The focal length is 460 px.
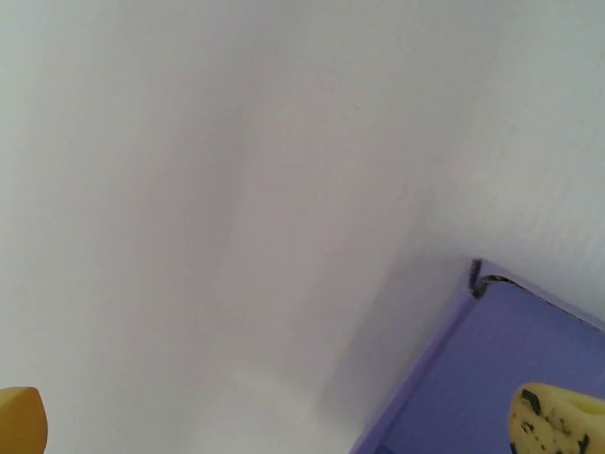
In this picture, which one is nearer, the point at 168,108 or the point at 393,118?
the point at 393,118

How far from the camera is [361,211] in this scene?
208 millimetres

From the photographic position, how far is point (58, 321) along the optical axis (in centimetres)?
30.3

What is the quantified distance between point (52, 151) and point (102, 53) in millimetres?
73

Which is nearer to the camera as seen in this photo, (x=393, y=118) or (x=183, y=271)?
(x=393, y=118)

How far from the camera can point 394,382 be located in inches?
8.31

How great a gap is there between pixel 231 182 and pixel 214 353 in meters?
0.095

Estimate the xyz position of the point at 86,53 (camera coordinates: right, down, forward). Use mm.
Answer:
(-126, -101, 262)

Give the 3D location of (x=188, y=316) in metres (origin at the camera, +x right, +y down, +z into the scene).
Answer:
(-0.064, 0.051, 0.255)

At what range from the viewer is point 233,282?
24.0 centimetres

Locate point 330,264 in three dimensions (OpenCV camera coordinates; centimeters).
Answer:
(1.3, 1.7, 21.7)

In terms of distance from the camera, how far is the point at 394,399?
209mm

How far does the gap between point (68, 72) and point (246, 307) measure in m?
0.178

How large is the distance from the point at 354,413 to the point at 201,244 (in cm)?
11.5

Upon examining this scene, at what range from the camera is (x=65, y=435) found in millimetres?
316

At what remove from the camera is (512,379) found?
191mm

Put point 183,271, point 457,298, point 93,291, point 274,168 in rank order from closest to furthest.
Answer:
1. point 457,298
2. point 274,168
3. point 183,271
4. point 93,291

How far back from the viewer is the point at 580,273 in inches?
6.97

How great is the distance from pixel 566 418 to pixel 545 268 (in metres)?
0.116

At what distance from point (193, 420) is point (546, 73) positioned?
0.802 ft

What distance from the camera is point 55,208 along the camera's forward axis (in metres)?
0.289

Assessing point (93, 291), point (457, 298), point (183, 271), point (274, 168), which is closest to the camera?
point (457, 298)

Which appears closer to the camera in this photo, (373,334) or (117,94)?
(373,334)
